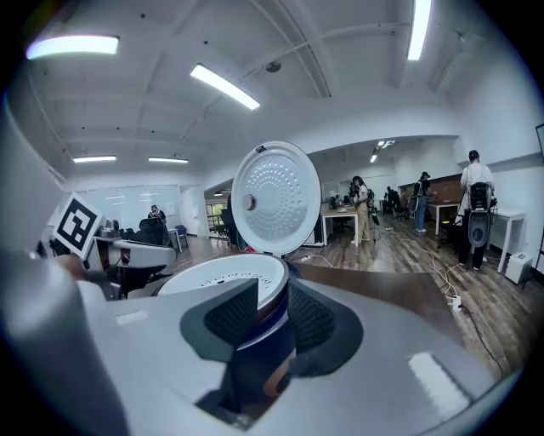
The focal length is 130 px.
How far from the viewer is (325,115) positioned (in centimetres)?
257.5

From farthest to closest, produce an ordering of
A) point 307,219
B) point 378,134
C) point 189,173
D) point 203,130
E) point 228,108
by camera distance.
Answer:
point 189,173 → point 203,130 → point 228,108 → point 378,134 → point 307,219

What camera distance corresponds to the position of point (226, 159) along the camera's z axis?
4.394m

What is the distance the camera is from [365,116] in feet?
6.975

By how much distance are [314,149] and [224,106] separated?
2.475 metres

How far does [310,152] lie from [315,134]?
48.1 centimetres

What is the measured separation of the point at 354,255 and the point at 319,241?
90.2 cm

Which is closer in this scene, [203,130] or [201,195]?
[203,130]

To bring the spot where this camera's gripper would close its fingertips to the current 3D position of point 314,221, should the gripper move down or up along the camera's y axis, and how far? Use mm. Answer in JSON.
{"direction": "up", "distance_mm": 43}

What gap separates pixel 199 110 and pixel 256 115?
4.823 ft

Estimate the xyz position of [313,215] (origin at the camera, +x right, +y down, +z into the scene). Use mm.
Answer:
(71, -1, 234)

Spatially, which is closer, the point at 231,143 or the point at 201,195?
the point at 231,143

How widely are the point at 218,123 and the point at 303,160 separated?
414.7cm

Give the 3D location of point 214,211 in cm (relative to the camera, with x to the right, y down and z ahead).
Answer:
(-291.1, -22.4, 586.2)

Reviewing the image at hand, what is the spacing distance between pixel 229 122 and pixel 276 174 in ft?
13.123

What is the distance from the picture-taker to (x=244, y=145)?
3902mm

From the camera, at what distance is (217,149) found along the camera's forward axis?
4543 mm

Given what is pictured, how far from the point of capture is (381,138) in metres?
2.074

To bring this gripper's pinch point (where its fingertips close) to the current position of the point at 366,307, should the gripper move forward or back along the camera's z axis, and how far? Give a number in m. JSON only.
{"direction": "back", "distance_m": 0.050}

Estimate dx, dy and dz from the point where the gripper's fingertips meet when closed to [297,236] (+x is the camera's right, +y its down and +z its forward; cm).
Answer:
(5.4, -1.2, 15.4)

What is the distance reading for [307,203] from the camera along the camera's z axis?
0.249m

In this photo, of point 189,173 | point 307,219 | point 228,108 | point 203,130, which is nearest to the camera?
point 307,219

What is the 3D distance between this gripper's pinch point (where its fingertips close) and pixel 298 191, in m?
0.194

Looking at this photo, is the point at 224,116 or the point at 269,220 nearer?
the point at 269,220

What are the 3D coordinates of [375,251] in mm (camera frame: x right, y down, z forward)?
(2281, 805, 2438)

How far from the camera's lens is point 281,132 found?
323.8cm

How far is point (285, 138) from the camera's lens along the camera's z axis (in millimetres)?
3230
